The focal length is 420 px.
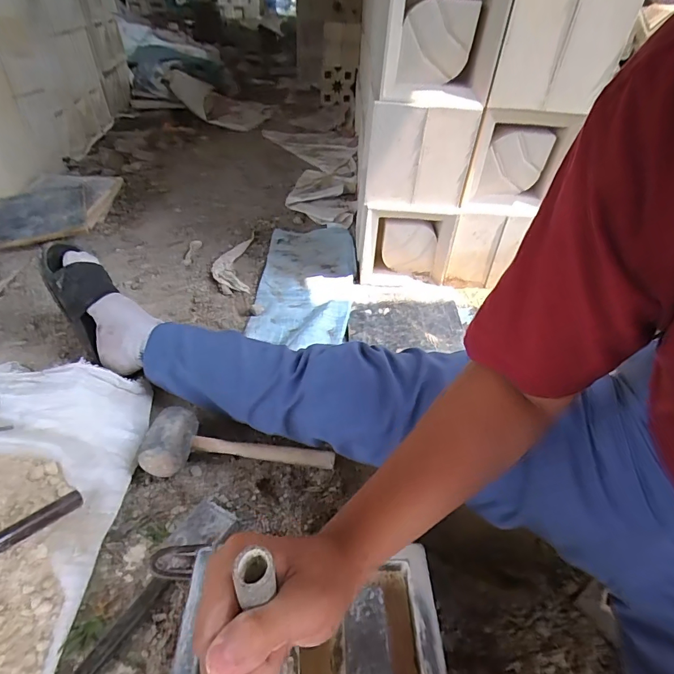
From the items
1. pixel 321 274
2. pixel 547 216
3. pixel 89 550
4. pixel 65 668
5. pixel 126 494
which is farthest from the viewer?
pixel 321 274

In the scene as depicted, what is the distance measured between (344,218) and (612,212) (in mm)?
1159

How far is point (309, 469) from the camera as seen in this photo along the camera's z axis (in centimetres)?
66.4

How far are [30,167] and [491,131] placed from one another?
4.523 feet

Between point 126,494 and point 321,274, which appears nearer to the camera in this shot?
point 126,494

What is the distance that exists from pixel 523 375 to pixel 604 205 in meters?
0.172

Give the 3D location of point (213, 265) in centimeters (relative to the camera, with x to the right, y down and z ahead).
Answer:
(-31.8, -18.3, 107.9)

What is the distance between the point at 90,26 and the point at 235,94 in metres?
1.062

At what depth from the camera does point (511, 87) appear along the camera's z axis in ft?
2.657

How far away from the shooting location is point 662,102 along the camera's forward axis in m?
0.186

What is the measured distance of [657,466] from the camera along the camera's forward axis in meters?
0.370

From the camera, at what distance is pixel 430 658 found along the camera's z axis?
0.382 metres

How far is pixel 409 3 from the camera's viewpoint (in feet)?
2.499

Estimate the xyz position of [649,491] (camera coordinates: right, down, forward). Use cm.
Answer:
(27.3, 13.5, 36.7)

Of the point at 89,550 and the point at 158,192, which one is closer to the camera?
the point at 89,550

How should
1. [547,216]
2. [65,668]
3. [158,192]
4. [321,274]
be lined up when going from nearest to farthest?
[547,216] → [65,668] → [321,274] → [158,192]

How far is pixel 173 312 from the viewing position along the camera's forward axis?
3.100 ft

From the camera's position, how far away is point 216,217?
4.235 ft

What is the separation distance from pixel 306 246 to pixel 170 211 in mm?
483

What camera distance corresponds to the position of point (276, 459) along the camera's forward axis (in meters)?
0.663

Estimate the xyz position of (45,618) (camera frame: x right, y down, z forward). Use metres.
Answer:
(-0.338, 0.326, 0.486)

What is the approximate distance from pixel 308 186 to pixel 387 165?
2.346ft
